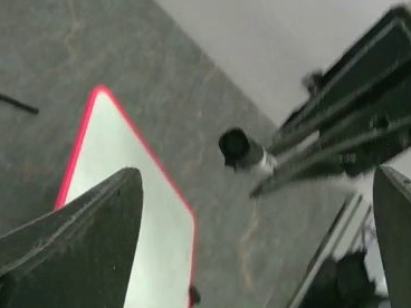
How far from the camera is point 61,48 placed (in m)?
0.817

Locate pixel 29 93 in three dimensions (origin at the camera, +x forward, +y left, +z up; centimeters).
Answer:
(73.9, 25.6, 9.1)

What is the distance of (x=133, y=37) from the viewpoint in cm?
92.3

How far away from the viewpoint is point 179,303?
629mm

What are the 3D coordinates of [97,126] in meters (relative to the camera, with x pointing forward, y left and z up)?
(0.498, 0.106, 0.028)

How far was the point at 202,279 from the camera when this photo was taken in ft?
2.366

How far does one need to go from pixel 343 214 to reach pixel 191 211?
387 mm

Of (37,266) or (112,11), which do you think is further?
(112,11)

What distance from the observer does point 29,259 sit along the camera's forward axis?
0.085 m

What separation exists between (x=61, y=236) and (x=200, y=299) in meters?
0.615

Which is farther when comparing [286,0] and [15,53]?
[286,0]

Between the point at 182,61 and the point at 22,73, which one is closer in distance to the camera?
the point at 22,73

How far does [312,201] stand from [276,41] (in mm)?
330

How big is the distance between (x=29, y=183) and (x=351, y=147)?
494 millimetres

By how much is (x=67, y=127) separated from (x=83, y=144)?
289 millimetres

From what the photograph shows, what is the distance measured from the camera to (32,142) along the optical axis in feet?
2.292

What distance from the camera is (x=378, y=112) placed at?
0.261m

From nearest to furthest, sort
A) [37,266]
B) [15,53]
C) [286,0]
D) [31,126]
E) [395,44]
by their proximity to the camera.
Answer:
[37,266] → [395,44] → [31,126] → [15,53] → [286,0]

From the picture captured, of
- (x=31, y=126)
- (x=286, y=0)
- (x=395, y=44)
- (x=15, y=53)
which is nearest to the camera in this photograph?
(x=395, y=44)

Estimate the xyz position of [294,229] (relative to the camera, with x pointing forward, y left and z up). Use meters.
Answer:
(0.870, -0.161, -0.134)

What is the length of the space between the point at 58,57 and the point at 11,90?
108mm

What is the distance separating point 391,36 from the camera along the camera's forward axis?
249 mm

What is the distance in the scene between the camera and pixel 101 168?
49.4 cm
